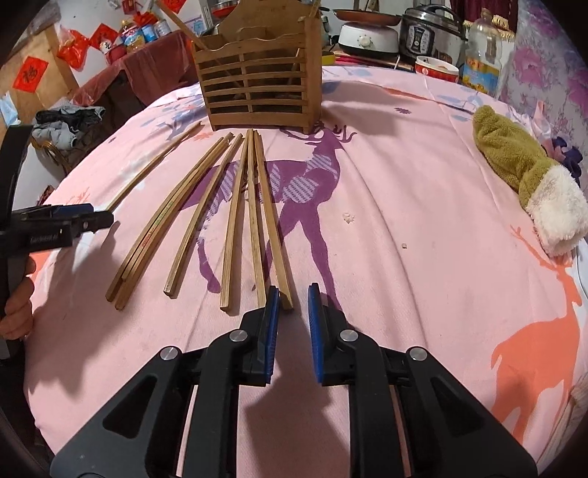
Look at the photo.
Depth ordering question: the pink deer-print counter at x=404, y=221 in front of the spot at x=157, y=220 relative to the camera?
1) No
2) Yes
2
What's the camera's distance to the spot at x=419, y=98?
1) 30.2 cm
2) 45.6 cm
1
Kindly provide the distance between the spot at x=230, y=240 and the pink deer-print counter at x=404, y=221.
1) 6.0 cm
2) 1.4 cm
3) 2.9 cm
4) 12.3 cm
4
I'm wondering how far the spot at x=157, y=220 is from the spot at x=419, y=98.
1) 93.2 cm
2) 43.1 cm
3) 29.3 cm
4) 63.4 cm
2
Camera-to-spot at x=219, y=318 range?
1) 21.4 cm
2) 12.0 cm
2
